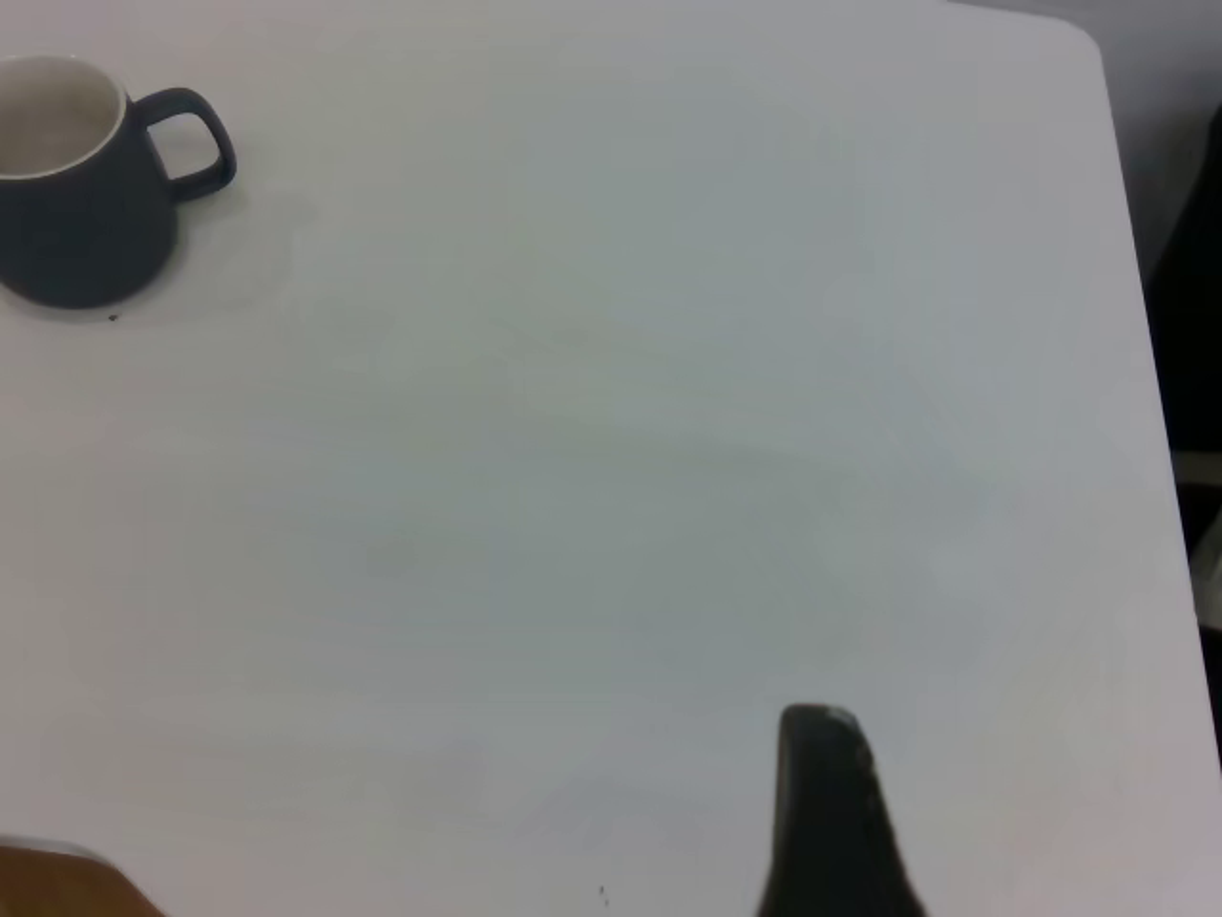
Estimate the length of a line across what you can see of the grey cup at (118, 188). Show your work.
Actual span ≈ 10.2 cm
Edge pixels: (118, 85), (118, 302)
Span in the image = 302 - 85 = 217 px
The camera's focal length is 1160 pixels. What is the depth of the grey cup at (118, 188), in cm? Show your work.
Depth = focal length * actual span / span in the image = 1160 * 10.2 / 217 = 54.5 cm
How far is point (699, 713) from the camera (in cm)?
48.4
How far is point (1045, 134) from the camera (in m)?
0.67
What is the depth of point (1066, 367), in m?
0.59
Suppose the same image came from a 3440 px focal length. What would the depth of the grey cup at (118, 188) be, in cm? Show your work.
Depth = focal length * actual span / span in the image = 3440 * 10.2 / 217 = 161.7 cm
